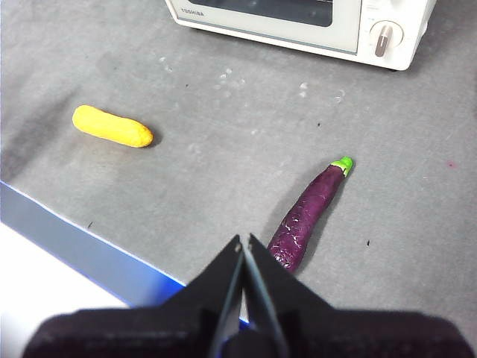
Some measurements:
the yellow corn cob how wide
3.6 centimetres

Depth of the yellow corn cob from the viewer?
47.9 centimetres

